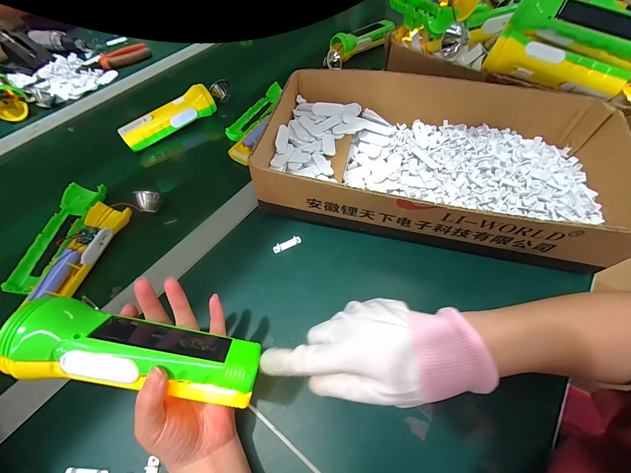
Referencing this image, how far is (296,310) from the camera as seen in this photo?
11.98 inches

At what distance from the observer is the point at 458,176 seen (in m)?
0.38

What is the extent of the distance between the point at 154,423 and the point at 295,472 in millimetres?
131

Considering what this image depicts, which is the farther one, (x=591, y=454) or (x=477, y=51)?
(x=477, y=51)

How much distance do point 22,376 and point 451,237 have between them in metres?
0.38

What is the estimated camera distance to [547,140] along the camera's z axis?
41.6 cm

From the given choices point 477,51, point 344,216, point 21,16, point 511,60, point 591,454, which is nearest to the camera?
point 591,454

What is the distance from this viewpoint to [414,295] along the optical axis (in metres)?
0.33

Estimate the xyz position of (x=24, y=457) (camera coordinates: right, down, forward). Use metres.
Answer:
(-0.260, 0.196, 0.241)

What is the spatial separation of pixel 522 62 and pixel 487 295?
1.043 ft

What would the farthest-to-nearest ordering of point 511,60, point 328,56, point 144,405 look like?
point 328,56, point 511,60, point 144,405

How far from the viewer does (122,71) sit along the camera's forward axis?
2.035ft

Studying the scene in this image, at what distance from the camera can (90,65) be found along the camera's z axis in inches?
24.66

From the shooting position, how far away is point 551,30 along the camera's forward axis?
350 mm

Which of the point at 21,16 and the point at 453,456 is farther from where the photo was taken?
the point at 21,16

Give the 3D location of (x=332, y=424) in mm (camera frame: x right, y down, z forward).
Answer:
(16, 176, 252)

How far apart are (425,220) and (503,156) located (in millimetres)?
169

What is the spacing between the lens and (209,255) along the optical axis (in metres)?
0.35

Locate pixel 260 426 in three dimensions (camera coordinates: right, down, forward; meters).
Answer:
(-0.051, 0.176, 0.250)

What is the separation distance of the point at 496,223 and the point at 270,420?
11.44 inches

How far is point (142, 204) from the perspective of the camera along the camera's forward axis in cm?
37.4

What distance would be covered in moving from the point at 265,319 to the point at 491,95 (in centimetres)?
53.7

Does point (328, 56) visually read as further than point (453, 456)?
Yes
